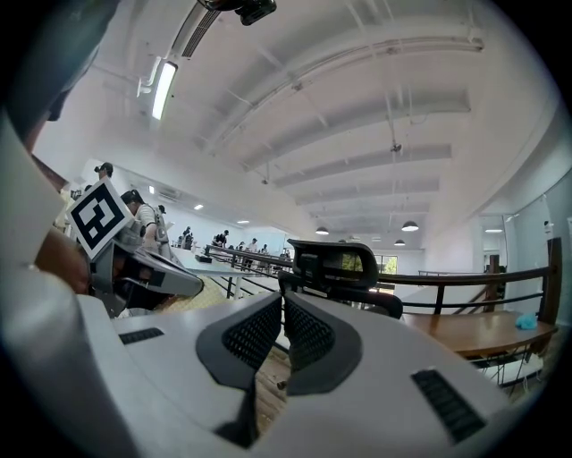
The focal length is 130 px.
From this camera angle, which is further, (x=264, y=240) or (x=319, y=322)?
(x=264, y=240)

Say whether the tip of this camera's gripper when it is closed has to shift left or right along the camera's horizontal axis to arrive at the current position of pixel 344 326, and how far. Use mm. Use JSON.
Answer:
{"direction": "right", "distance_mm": 37}

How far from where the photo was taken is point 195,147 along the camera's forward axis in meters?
3.115

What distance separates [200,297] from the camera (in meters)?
0.153

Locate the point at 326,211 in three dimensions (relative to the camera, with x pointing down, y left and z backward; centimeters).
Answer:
(-65.7, -167.2, -555.8)

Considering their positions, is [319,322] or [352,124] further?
[352,124]

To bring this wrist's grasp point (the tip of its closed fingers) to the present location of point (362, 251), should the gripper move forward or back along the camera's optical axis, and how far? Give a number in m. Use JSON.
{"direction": "forward", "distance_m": 0.261}

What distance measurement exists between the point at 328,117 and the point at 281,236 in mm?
4389

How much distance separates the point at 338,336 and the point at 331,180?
14.381 ft

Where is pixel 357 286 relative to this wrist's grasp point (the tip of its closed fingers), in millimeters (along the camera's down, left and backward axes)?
(133, -225, -268)

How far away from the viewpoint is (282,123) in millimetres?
2402

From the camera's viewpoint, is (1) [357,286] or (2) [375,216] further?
(2) [375,216]

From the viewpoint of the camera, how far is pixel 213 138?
272.6cm

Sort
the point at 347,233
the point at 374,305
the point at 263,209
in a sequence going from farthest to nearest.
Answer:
the point at 347,233
the point at 263,209
the point at 374,305

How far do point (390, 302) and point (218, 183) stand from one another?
4.452 metres

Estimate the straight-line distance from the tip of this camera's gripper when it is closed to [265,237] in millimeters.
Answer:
5454

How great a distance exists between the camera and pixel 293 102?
1.901 meters

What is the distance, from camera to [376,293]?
13.24 inches

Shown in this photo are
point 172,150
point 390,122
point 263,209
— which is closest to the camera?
point 390,122

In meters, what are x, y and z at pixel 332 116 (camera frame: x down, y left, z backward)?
(-2.097, -0.852, -2.075)

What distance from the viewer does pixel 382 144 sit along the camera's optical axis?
92.20 inches

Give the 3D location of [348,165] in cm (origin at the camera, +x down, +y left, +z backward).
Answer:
(-168.1, -165.1, -329.0)

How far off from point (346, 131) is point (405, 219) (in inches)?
169.67

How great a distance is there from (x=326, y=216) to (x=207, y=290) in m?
5.887

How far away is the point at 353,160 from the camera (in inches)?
121.01

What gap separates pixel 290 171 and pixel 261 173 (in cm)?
92.9

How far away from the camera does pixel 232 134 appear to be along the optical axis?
2.677m
